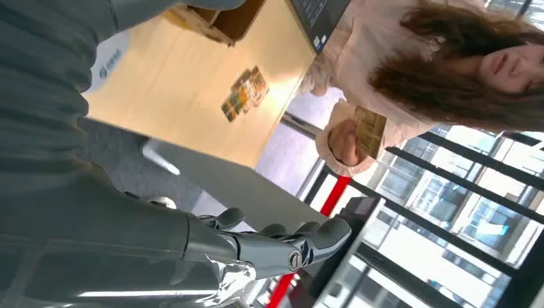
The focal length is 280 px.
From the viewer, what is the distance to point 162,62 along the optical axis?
38.9 cm

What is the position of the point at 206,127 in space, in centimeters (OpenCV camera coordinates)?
(-12.3, -5.8, 52.2)

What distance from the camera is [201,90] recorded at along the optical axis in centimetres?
46.7

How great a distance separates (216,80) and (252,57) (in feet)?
0.295

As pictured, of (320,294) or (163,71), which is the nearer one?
(163,71)

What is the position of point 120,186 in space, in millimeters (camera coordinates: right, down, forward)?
(-767, 146, 1403)

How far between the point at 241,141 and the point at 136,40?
0.323 meters

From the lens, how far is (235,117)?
571 mm

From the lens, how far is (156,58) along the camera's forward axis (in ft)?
1.244

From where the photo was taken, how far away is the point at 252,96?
579 mm

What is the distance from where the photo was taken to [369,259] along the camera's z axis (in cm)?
317.4

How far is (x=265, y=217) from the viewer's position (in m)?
1.117

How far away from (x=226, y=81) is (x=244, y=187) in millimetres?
748

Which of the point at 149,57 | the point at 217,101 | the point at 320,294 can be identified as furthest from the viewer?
the point at 320,294

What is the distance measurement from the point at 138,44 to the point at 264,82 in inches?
11.23

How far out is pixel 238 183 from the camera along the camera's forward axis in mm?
1219
